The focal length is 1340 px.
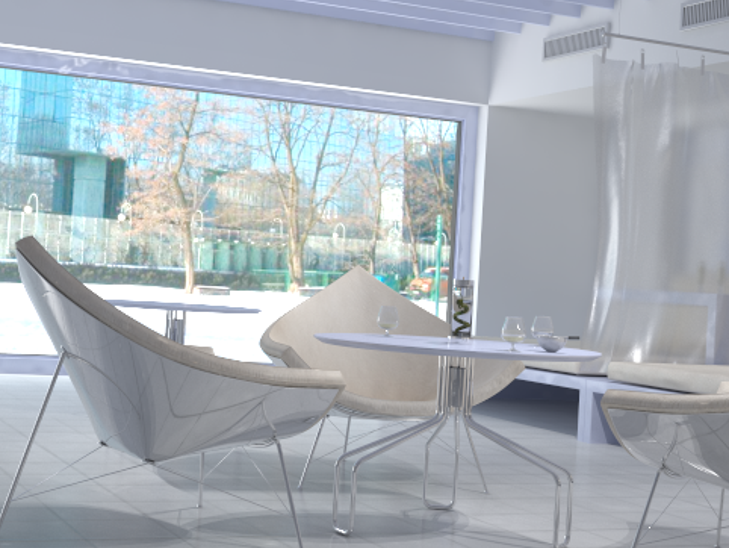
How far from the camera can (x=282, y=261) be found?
10.7 metres

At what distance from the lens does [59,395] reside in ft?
23.1

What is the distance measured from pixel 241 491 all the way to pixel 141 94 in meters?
6.36

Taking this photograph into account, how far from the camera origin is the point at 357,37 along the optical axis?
29.6 feet

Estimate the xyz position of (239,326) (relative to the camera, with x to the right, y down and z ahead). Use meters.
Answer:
(-0.99, 0.41, 10.59)

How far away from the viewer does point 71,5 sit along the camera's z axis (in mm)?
8178

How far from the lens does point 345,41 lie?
29.5ft

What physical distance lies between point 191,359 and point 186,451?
1.04 ft

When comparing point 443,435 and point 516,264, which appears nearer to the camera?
point 443,435

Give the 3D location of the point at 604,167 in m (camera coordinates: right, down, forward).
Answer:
(1.17, -0.52, 6.57)

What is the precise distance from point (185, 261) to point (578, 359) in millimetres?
7028

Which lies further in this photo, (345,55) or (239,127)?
(239,127)

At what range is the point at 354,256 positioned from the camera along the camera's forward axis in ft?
36.1

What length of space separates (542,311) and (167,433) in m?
6.64

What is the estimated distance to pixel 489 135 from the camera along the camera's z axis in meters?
9.48

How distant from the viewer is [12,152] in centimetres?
979

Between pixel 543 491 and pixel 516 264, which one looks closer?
pixel 543 491

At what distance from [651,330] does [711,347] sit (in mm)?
370

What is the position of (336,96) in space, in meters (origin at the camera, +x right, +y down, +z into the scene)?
(-0.19, -1.21, 9.12)

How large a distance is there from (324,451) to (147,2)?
13.1 ft

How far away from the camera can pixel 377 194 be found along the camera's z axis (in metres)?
11.1

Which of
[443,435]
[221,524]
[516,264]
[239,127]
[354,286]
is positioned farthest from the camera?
[239,127]

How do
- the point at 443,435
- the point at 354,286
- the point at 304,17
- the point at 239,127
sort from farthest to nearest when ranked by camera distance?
the point at 239,127 > the point at 304,17 > the point at 443,435 > the point at 354,286
